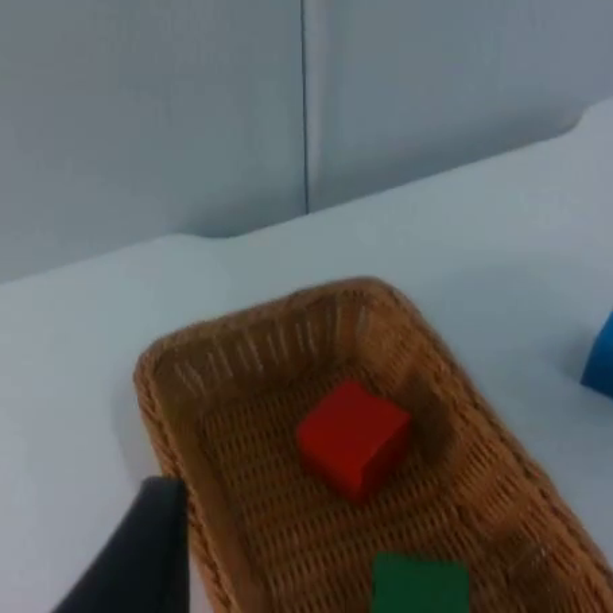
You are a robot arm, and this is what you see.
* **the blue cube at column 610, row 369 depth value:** 552 mm.
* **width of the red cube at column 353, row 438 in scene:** 62 mm.
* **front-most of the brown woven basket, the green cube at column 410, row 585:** The green cube.
